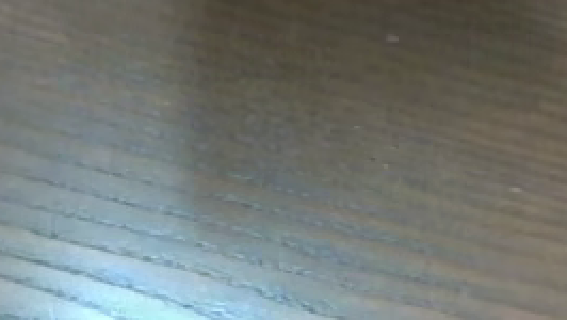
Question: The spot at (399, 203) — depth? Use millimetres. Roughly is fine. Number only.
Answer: 203

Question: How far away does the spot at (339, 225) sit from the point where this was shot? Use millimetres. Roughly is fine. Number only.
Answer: 203

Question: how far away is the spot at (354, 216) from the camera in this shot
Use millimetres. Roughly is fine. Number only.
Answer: 203

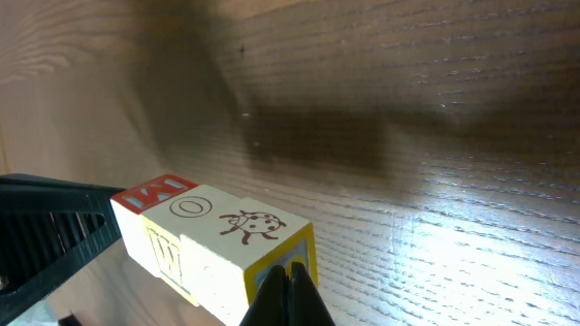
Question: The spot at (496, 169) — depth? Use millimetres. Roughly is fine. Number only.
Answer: 112

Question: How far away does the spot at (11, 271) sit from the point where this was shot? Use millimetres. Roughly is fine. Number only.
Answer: 141

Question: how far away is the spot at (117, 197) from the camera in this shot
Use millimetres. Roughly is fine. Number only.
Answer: 138

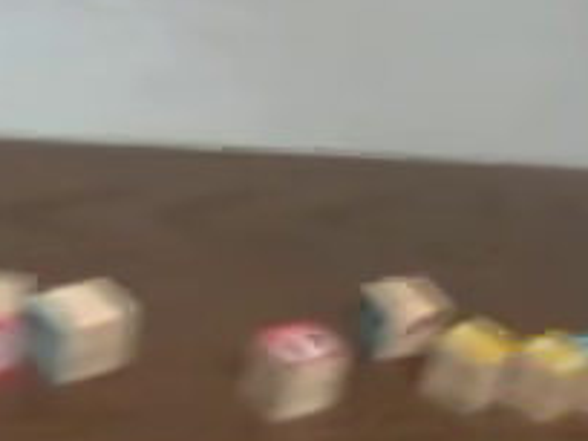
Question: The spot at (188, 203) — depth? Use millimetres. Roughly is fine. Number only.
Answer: 590

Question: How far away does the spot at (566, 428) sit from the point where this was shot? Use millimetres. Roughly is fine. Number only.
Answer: 458

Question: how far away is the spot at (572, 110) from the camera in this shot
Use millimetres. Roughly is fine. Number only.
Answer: 797

